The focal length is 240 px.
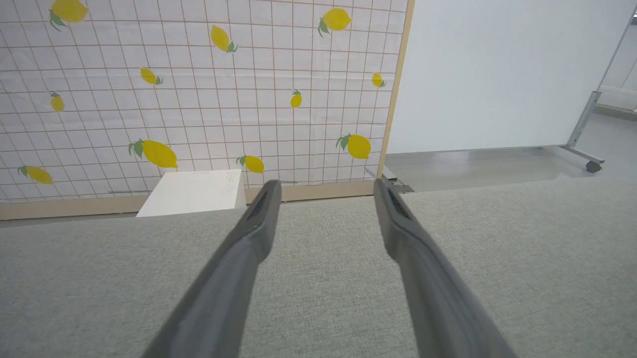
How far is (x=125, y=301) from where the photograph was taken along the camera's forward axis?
0.535ft

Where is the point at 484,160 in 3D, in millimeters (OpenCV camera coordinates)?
(864, -51, 1235)

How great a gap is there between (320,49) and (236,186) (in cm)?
43.3

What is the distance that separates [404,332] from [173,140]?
0.723 m

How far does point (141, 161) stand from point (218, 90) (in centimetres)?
31.5

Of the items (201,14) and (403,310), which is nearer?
(403,310)

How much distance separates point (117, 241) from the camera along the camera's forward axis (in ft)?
0.719

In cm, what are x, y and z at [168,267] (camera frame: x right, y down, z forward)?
(-11.9, 7.8, 19.2)

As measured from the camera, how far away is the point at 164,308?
161 millimetres

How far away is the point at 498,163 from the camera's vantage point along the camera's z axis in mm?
1210

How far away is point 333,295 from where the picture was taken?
0.173 m

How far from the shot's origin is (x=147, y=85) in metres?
0.596

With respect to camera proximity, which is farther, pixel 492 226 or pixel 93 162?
pixel 93 162

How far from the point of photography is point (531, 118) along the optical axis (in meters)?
1.123

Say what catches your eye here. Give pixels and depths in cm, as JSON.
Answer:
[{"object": "white box", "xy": [191, 194], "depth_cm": 64.2}, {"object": "lemon-print grid screen", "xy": [199, 89], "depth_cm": 62.5}]

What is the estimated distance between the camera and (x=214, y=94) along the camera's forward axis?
0.639m

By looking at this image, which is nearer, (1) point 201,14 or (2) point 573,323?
(2) point 573,323

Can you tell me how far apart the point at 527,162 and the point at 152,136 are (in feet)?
5.436
